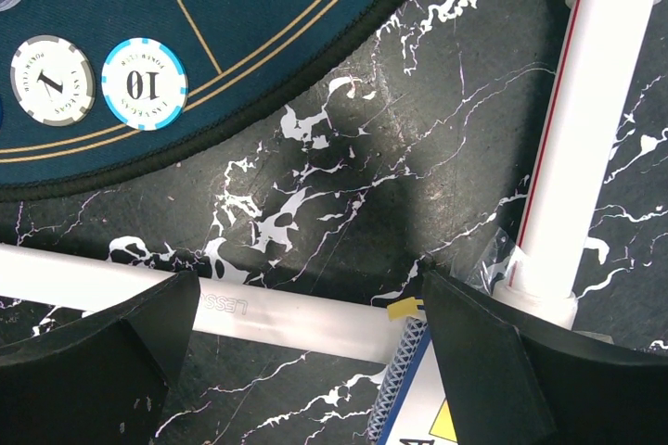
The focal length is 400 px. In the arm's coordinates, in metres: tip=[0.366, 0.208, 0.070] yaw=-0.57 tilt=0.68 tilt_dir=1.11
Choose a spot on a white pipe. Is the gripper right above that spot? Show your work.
White pipe: pixel (608, 23)
Where the gripper would land: (319, 244)
Error right in the picture: about 0.108 m
Error up in the picture: about 0.092 m
Picture right, in the arm's axes = (cos(yaw), sin(yaw)) = (cos(-0.57), sin(-0.57)) = (0.842, -0.540)
Picture up, in the arm's axes = (-sin(yaw), cos(yaw)) = (0.540, 0.842)
Move = error right * picture right + error up * picture up = 0.108 * (0.842, -0.540) + 0.092 * (0.540, 0.842) = (0.141, 0.019) m
Target = tip + move = (0.366, 0.208) + (0.141, 0.019) = (0.507, 0.227) m
Length of the move = sqrt(0.141^2 + 0.019^2) = 0.142 m
Lined up (within 0.02 m)? 0.142 >= 0.02, so no
